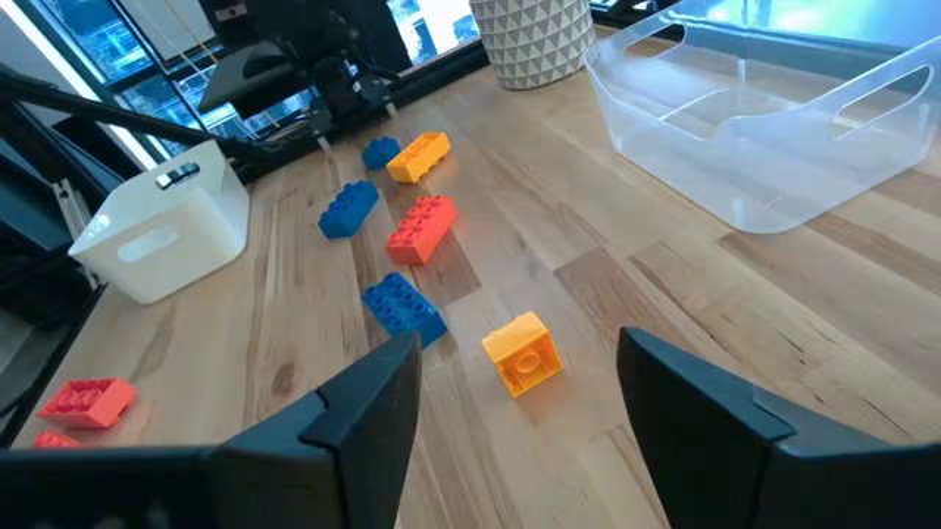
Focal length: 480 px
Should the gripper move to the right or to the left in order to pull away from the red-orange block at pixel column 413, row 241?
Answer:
right
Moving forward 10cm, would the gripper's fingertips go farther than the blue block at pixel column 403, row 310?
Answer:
nope
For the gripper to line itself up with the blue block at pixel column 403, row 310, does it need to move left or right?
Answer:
left
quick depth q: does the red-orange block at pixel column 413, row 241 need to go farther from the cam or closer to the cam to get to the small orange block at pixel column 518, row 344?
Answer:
closer
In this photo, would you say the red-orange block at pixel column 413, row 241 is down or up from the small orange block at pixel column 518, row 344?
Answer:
up
